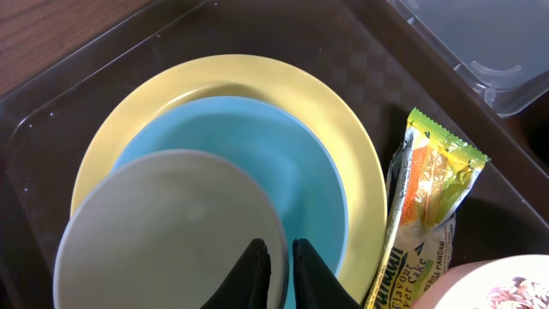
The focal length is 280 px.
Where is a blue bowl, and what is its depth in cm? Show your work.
Location: (233, 127)
Edge pixels: (154, 119), (345, 209)
Size in the image = √((345 - 154)² + (209 - 119)²) = 211 px
Physical size ≈ 10.5 cm
Distance from the camera = focal length × physical size / size in the image = 280 × 10.5 / 211 = 13.9 cm
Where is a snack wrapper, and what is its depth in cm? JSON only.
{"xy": [437, 164], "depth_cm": 16.4}
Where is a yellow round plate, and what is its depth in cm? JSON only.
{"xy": [262, 78], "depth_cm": 18.2}
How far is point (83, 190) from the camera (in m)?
0.169
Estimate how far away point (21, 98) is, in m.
0.200
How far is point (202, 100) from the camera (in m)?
0.142
